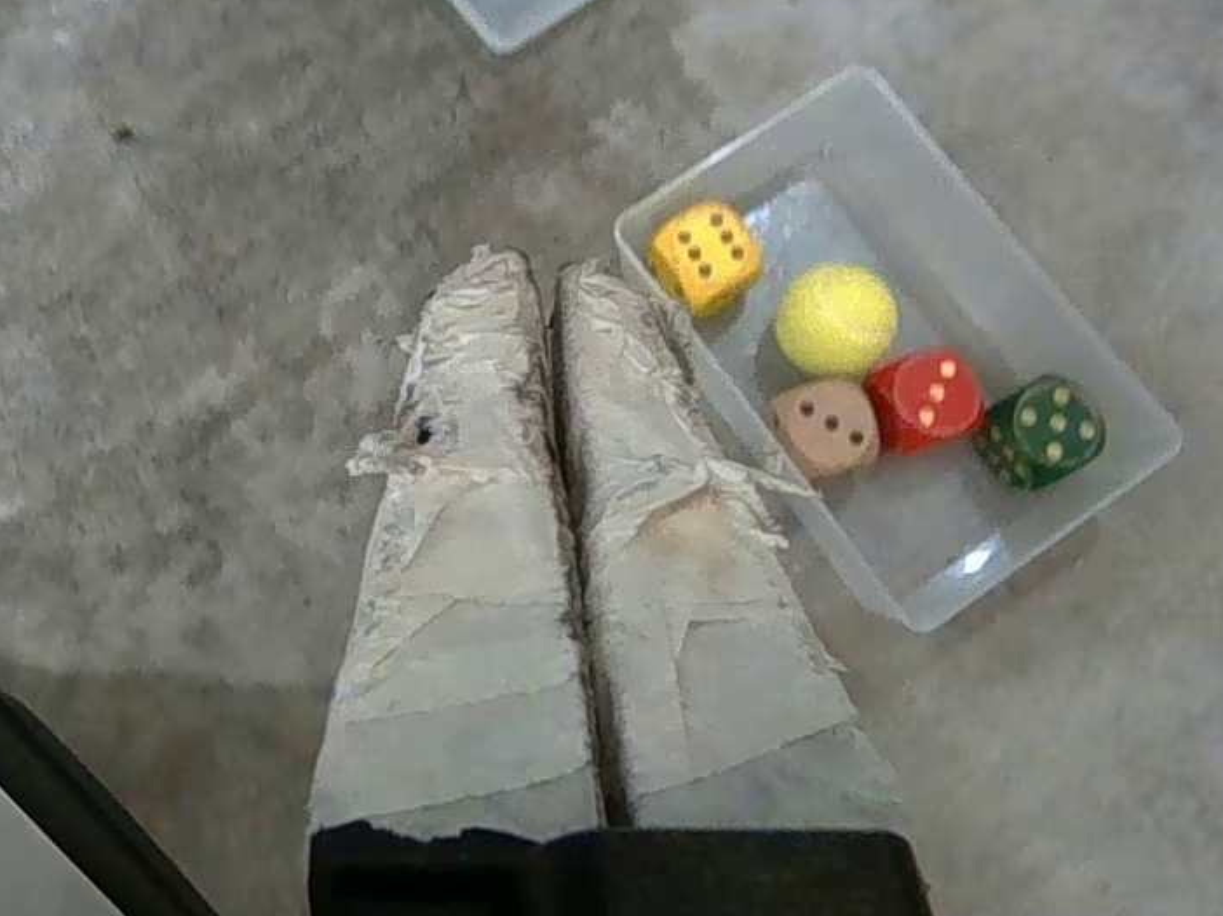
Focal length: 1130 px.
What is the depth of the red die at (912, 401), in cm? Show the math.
True span ≈ 5.6 cm
Opposite edges: (876, 413), (976, 382)
Apparent span = √((976 − 876)² + (413 − 382)²) = 105 px
Depth = focal length × true span / apparent span = 1130 × 5.6 / 105 = 60.3 cm
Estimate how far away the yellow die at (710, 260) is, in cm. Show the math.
True span ≈ 5.8 cm
Opposite edges: (670, 220), (743, 292)
Apparent span = √((743 − 670)² + (292 − 220)²) = 103 px
Depth = focal length × true span / apparent span = 1130 × 5.8 / 103 = 63.6 cm
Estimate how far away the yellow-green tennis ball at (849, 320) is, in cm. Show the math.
True span ≈ 6.3 cm
Opposite edges: (778, 318), (898, 323)
Apparent span = √((898 − 778)² + (323 − 318)²) = 120 px
Depth = focal length × true span / apparent span = 1130 × 6.3 / 120 = 59.3 cm
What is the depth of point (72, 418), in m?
0.682
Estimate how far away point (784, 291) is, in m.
0.675
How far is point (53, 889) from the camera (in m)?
0.387
